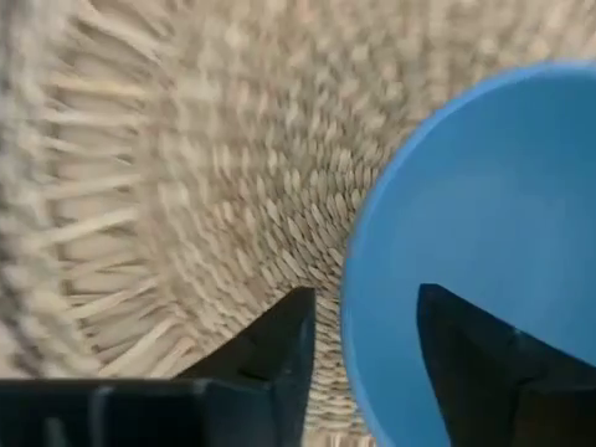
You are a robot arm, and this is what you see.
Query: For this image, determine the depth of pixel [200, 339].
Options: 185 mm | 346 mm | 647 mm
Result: 185 mm
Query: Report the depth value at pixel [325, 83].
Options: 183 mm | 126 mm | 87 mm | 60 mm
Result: 183 mm
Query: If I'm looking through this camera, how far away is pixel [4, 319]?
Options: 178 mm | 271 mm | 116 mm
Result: 178 mm
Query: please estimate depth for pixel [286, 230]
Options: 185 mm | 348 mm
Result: 185 mm
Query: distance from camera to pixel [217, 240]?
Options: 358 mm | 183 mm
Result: 183 mm
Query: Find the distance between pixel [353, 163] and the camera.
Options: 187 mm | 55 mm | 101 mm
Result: 187 mm
